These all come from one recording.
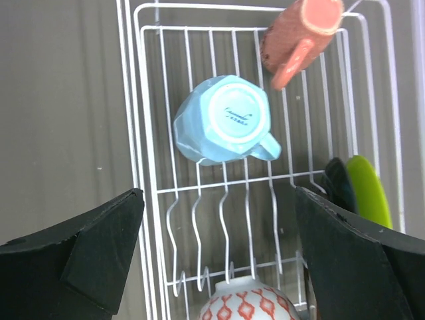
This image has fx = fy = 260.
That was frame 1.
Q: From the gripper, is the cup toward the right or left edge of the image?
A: Right.
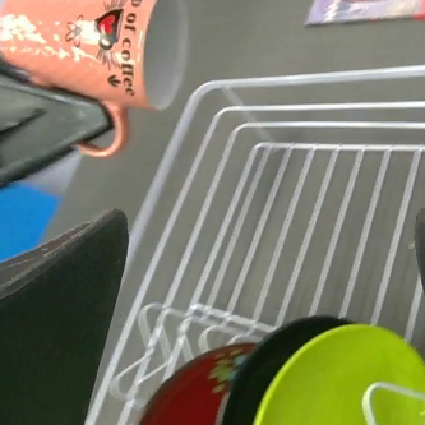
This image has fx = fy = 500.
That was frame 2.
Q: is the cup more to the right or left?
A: Left.
